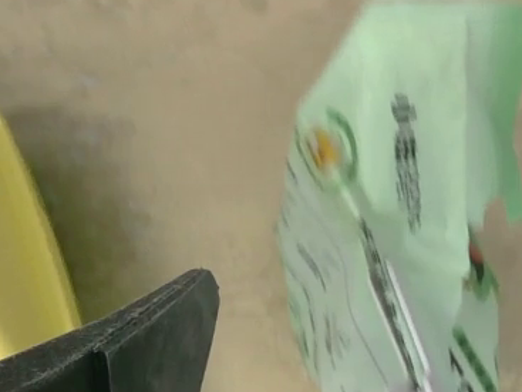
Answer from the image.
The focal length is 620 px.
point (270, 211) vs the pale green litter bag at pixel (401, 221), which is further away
My answer is point (270, 211).
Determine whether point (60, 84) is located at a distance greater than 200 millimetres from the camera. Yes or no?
yes
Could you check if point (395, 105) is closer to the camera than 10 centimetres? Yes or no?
no
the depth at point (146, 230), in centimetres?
52.7 centimetres, roughly.
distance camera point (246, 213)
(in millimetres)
Point (246, 213) sits about 517 millimetres away.
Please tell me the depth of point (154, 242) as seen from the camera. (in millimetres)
It's about 523 millimetres away.
